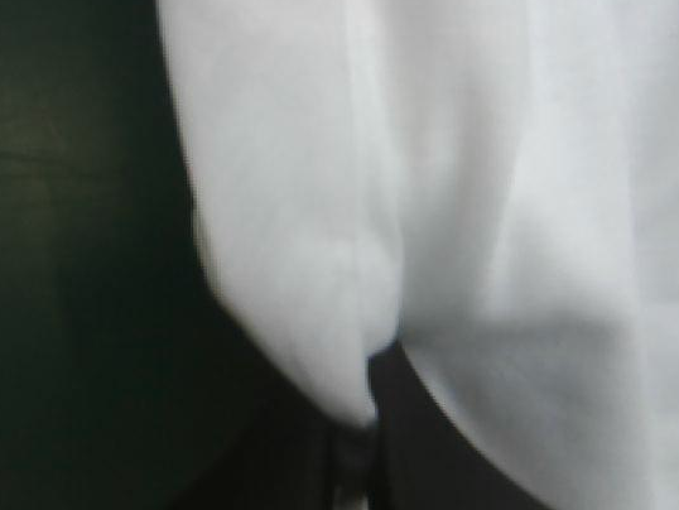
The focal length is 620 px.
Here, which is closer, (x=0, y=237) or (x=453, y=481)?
(x=453, y=481)

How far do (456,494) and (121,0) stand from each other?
8.3 centimetres

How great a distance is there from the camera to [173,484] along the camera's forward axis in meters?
0.13

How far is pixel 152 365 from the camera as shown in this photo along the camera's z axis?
0.389ft

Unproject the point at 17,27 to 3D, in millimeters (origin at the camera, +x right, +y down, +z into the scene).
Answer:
(-49, -35, 95)

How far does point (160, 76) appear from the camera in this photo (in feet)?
0.33

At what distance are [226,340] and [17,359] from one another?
3.6cm

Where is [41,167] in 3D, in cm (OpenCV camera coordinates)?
(-4.9, -1.5, 10.4)

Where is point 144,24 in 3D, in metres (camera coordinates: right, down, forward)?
(-0.030, -0.036, 0.096)

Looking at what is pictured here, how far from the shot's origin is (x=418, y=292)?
0.12m

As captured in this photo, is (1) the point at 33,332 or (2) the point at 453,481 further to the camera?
(1) the point at 33,332

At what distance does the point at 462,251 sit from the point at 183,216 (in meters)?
0.05

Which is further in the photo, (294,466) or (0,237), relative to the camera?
(0,237)

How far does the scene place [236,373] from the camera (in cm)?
12.0

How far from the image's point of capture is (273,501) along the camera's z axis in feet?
0.23

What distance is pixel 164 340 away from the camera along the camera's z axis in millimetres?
117

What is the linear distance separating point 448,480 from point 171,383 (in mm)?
65

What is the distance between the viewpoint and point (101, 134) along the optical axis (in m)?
0.10

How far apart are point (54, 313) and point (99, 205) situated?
22 millimetres

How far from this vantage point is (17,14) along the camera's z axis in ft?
0.31
